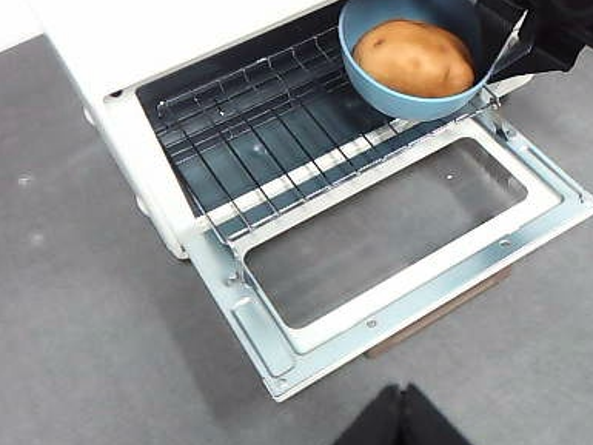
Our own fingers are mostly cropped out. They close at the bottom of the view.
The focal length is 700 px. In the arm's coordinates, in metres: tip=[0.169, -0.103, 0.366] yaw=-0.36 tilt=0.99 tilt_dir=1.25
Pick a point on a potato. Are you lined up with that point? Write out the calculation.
Potato: pixel (416, 59)
Going straight down, the gripper lands: below the picture
Offset right in the picture ≈ 0.001 m
Offset up in the picture ≈ 0.370 m
Picture right, in the arm's axes = (cos(yaw), sin(yaw)) = (cos(-0.36), sin(-0.36)) = (0.936, -0.352)
Picture up, in the arm's axes = (-sin(yaw), cos(yaw)) = (0.352, 0.936)
Move = offset right × picture right + offset up × picture up = 0.001 × (0.936, -0.352) + 0.370 × (0.352, 0.936) = (0.131, 0.346) m
Target = tip + move = (0.169, -0.103) + (0.131, 0.346) = (0.300, 0.243) m
Distance to move = √(0.131² + 0.346²) = 0.370 m
Lined up (within 0.02 m)? 0.370 ≥ 0.02, so no
